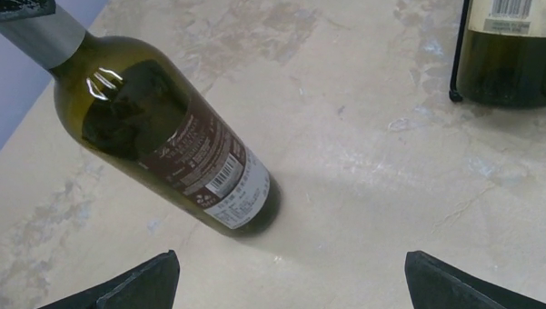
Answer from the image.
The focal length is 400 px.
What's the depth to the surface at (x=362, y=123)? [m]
Approximately 0.375 metres
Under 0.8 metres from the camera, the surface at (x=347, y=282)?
Yes
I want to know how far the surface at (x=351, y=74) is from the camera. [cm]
Approximately 40.4 centimetres
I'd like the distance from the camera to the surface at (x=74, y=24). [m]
Approximately 0.208 metres
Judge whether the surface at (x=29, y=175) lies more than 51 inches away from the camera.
No
